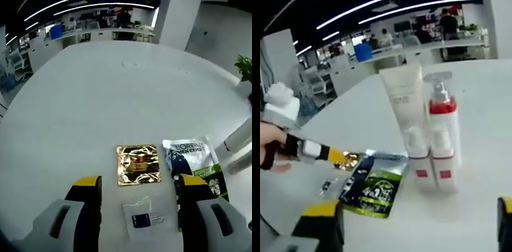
<question>Tell me how far into the scene the white tube at 403,109 sits, measured from the camera. In millimetres, please. Digits only.</question>
<answer>237</answer>
<question>Tell me how far into the scene the spot at 489,65 sits, measured from the camera. In millimetres, please. Digits only.</question>
<answer>760</answer>
<question>Tell me how far into the scene the spot at 421,60 sits, measured from the camera. In millimetres, please. Digits only.</question>
<answer>2268</answer>
